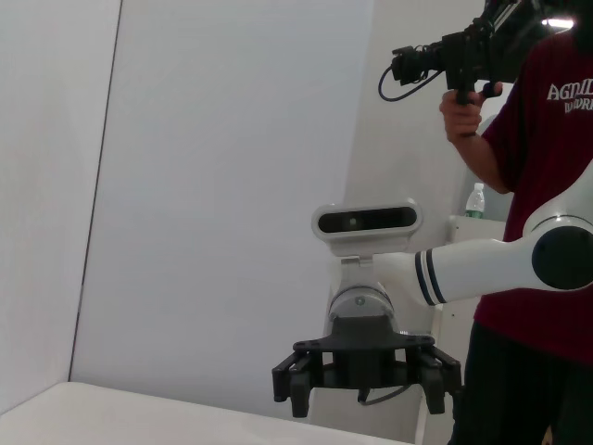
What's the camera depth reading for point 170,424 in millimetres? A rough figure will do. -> Around 784 millimeters
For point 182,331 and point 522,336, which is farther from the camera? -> Point 522,336
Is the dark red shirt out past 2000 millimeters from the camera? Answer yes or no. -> No
